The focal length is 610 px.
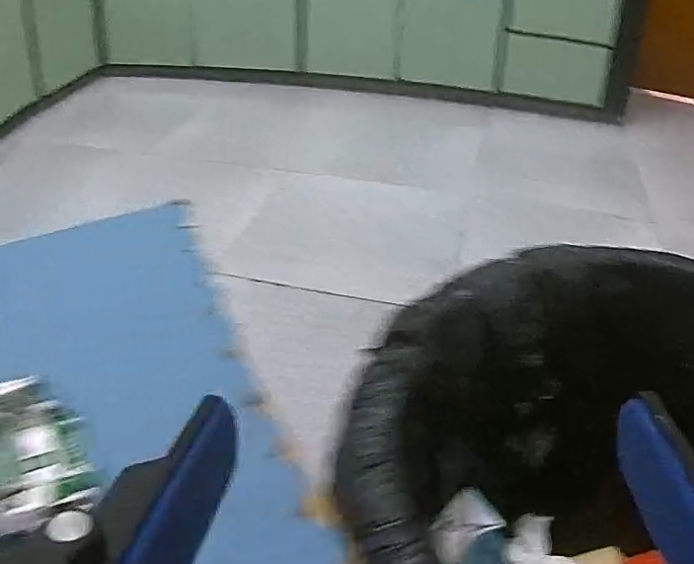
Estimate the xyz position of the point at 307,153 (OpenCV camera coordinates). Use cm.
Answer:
(-11.4, -35.7, 167.7)

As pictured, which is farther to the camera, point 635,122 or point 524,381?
point 635,122

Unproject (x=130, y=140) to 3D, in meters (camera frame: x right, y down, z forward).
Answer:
(-0.679, -0.423, 1.764)

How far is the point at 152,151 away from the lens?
1702mm

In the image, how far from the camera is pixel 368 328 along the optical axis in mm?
1105

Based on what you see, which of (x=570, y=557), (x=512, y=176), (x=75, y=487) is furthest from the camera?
(x=512, y=176)

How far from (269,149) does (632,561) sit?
1.50 metres

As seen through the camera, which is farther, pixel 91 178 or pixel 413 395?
pixel 91 178

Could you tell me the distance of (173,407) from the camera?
11.87 inches

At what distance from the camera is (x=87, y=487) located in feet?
0.84

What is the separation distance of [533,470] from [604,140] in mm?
1654

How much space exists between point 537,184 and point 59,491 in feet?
4.88

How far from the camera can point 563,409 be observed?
39.3cm

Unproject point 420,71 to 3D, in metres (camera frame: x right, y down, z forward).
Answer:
(0.239, -0.715, 1.971)

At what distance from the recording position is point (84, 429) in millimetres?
289

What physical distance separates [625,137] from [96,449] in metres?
1.92

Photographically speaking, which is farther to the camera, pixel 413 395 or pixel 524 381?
pixel 524 381

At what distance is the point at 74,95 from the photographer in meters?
2.12

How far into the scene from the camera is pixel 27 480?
25.4 centimetres

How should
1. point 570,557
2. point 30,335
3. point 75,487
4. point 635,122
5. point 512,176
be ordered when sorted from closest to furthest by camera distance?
point 75,487 < point 30,335 < point 570,557 < point 512,176 < point 635,122

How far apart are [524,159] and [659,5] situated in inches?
43.01

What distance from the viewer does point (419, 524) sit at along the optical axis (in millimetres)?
227

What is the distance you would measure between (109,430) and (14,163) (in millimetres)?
1719
